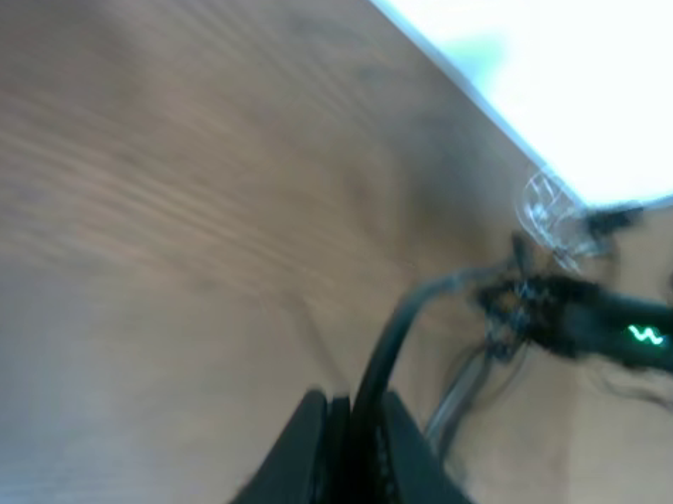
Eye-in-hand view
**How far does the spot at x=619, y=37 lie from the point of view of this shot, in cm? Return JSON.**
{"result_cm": 50.3}

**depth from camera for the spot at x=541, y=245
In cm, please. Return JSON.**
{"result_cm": 83.5}

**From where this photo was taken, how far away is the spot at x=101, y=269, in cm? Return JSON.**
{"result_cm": 29.8}

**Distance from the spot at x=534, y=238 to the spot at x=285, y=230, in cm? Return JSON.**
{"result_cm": 57.0}

